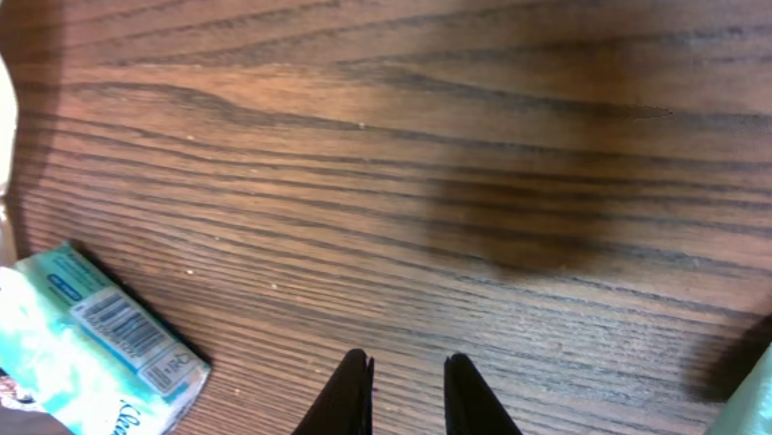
Could you check whether the teal wipes pack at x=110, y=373 is right or left of the gripper in this image? Format: JSON
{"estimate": "left"}
Based on this camera view, which vertical direction (up or down) moves the gripper toward the teal wipes pack? Format: JSON
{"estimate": "down"}
